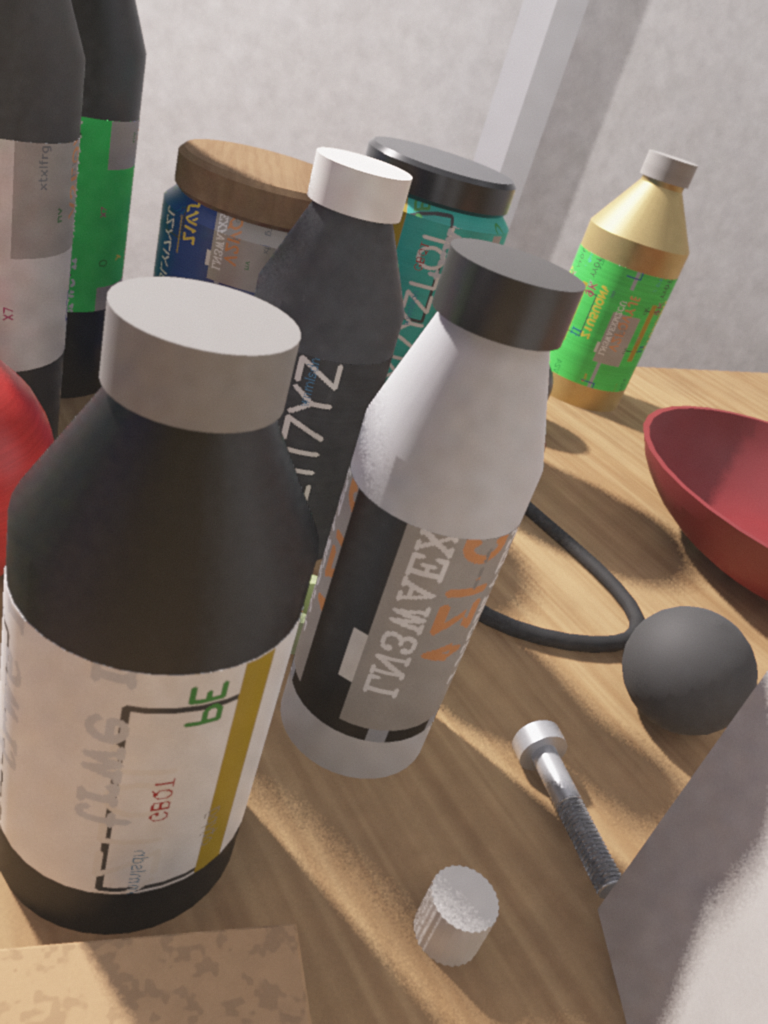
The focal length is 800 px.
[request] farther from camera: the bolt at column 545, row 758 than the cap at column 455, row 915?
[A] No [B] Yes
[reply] B
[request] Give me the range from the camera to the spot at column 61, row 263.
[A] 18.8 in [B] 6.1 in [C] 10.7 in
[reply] C
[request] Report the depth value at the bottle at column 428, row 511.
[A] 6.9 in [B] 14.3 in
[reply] A
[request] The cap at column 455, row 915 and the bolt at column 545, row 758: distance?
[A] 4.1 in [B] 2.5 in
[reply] B
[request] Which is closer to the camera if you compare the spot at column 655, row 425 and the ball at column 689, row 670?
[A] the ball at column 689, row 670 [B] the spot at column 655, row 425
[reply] A
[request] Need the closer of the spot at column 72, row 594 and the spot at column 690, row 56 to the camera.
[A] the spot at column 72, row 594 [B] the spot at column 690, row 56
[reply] A
